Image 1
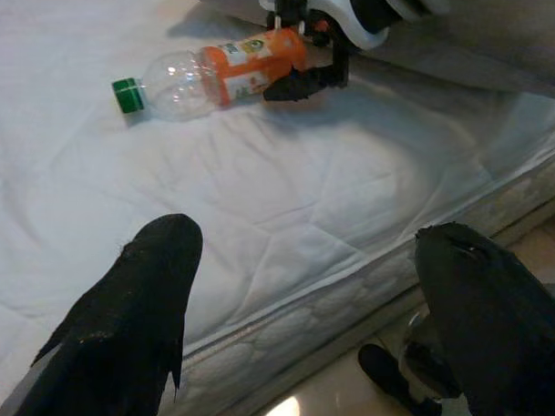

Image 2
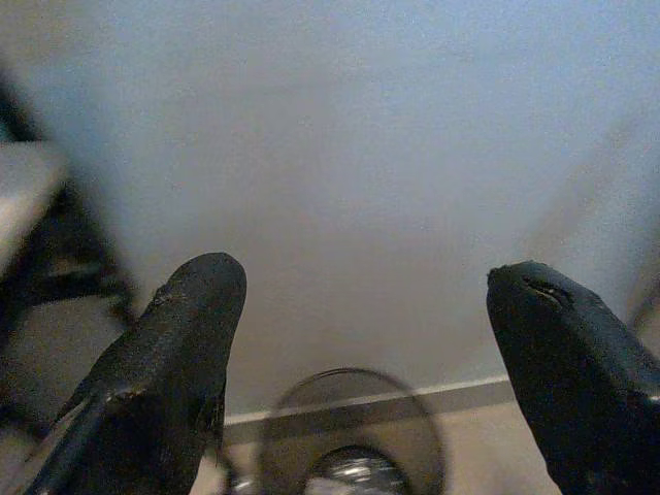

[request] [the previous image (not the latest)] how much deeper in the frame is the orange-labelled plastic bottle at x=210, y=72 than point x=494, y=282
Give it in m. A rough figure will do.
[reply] approximately 0.27 meters
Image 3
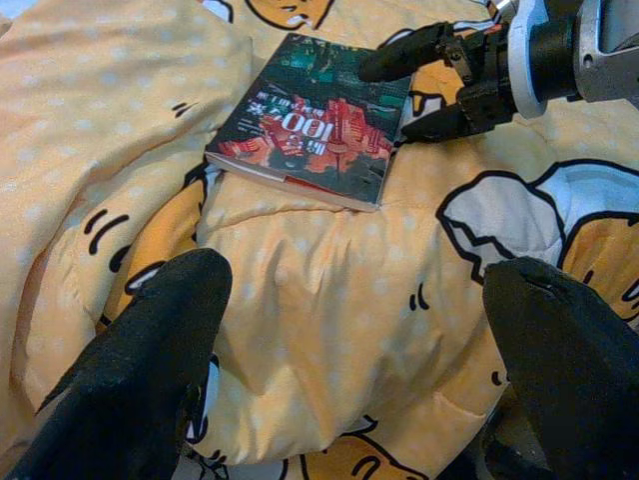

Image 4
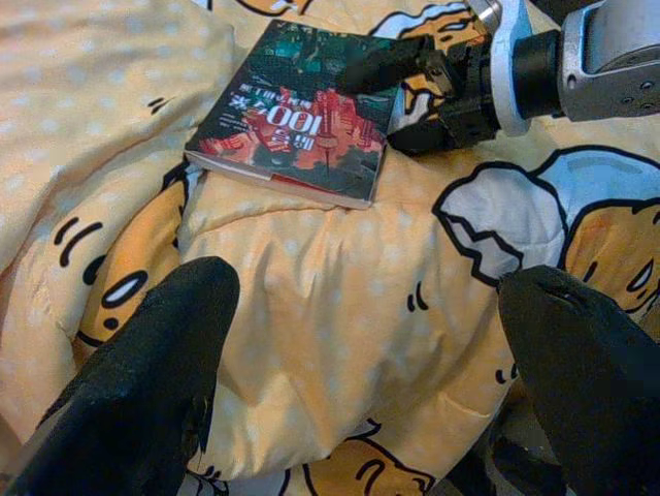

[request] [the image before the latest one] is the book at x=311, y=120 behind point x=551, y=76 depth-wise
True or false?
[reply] true
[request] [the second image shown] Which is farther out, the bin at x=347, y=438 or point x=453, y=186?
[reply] the bin at x=347, y=438
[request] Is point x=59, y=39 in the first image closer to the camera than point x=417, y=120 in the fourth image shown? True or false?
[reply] false
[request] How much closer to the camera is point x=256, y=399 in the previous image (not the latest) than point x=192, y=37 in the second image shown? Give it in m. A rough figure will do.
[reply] 0.06 meters
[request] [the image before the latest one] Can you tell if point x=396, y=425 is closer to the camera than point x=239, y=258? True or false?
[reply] false
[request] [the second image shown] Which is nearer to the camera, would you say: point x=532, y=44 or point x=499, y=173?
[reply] point x=532, y=44
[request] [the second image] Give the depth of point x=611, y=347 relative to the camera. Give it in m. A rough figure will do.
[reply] approximately 0.06 meters
